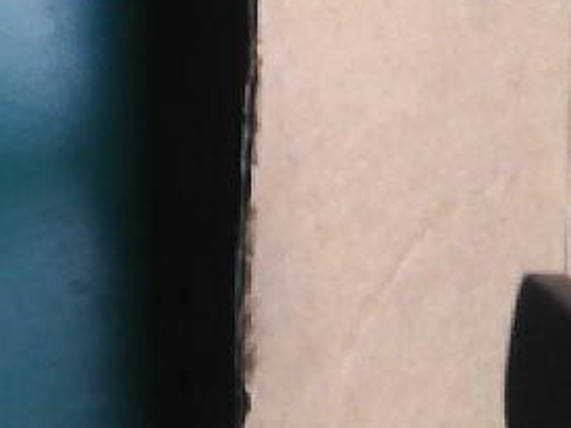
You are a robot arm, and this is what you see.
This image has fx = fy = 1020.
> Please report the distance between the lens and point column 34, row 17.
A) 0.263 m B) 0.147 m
B)
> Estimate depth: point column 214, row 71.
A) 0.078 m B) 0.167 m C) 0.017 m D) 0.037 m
B)
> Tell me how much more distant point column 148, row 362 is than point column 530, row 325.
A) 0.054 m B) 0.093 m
A)
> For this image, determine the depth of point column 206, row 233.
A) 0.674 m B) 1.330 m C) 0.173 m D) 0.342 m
C)
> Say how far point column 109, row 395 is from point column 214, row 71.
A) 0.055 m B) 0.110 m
A)
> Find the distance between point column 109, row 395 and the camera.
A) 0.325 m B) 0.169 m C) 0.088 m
B)
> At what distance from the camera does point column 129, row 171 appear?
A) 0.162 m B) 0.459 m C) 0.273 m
A)
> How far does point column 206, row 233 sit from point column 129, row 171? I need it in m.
0.019 m
